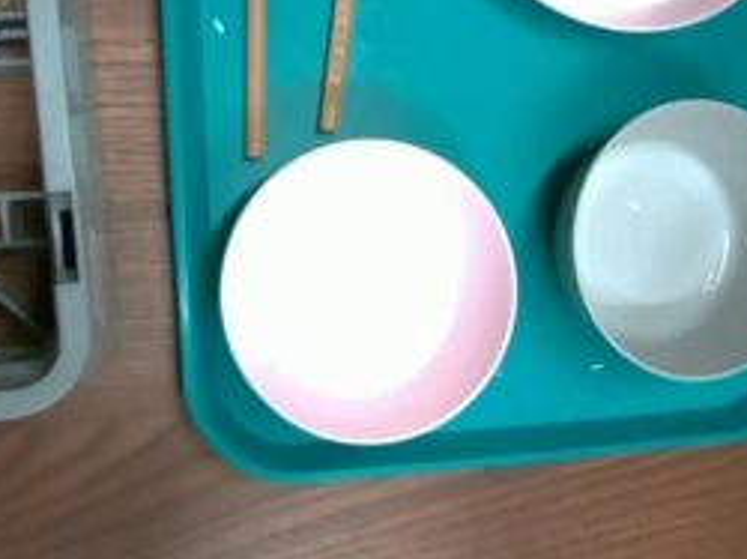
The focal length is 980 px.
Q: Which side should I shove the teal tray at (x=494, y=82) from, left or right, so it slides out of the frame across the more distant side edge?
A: Right
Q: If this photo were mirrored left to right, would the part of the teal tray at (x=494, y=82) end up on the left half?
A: Yes
